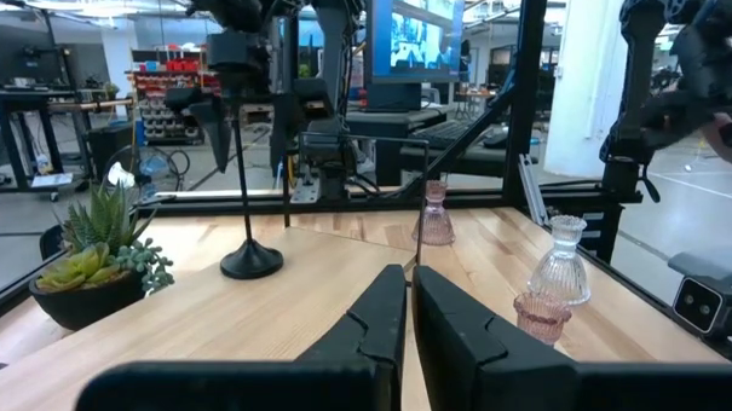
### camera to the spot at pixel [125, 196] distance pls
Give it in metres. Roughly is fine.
Roughly 0.45 m.

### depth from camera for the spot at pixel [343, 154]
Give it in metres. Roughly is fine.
Roughly 0.72 m from the viewpoint.

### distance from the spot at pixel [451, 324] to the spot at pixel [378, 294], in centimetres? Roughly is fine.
The distance is about 2 cm.

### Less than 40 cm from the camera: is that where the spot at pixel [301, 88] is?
No.

